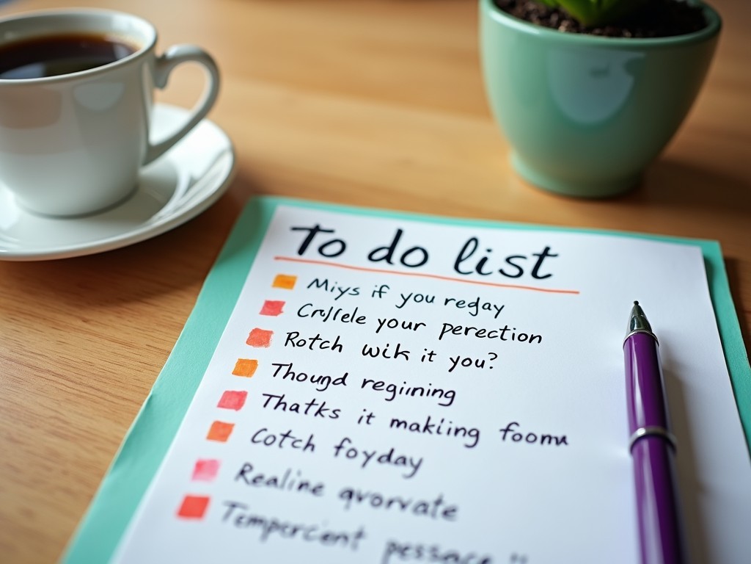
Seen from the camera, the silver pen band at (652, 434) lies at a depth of 30.7 centimetres.
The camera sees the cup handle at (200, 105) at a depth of 42.8 centimetres.
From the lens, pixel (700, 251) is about 39.1 centimetres away.
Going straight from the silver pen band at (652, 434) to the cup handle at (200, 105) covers 22.4 centimetres.
